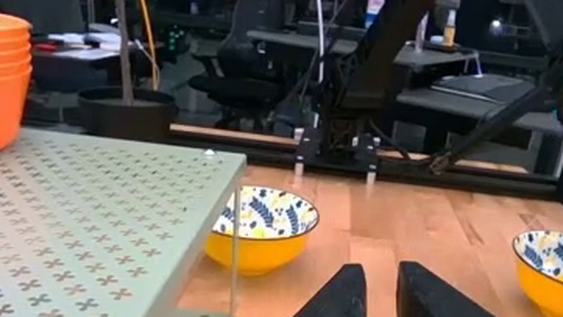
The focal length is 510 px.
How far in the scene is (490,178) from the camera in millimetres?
765

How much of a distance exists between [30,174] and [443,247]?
1.387ft

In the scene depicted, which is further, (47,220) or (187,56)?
(187,56)

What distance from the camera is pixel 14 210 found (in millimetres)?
242

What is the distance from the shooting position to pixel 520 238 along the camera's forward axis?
455 mm

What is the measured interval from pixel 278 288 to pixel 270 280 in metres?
0.02

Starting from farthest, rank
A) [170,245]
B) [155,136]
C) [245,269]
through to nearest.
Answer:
[155,136] → [245,269] → [170,245]

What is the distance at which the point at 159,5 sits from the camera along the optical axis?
10.269ft

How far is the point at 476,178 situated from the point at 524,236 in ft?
1.00

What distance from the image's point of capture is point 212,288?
43.6cm

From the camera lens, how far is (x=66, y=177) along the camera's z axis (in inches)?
11.27

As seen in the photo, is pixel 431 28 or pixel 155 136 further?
pixel 431 28

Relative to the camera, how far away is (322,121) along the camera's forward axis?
74.1 centimetres

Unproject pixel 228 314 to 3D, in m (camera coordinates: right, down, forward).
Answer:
(-0.042, 0.125, 0.402)

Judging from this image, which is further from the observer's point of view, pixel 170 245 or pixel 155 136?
pixel 155 136

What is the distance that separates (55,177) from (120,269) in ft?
0.36

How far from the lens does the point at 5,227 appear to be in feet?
0.74

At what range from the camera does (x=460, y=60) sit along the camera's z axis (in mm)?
1348

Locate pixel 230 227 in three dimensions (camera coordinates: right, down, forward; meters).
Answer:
(-0.042, 0.058, 0.426)

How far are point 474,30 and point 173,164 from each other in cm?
278.1

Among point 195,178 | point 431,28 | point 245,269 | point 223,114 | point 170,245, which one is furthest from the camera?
point 223,114

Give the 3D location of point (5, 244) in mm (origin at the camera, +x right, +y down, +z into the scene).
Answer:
(-109, 35, 210)

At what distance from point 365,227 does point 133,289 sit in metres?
0.43
